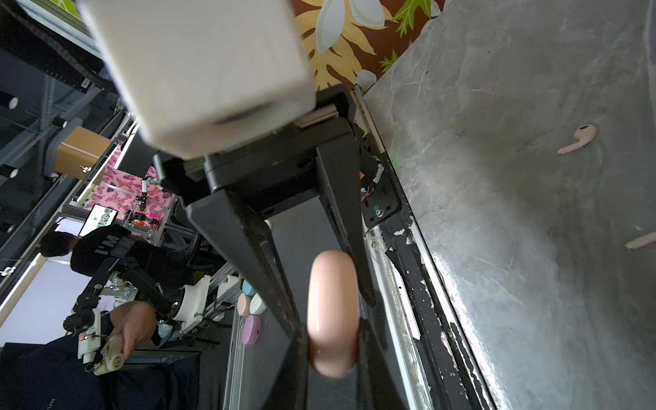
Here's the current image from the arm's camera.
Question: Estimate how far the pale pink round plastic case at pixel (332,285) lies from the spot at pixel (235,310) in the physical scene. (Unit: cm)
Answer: Around 71.1 cm, point to point.

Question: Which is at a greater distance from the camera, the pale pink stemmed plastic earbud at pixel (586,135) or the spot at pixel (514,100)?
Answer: It's the spot at pixel (514,100).

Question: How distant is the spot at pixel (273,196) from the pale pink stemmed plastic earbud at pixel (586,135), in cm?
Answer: Straight line: 31.6 cm.

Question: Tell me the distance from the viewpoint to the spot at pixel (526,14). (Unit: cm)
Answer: It's 33.9 cm away.

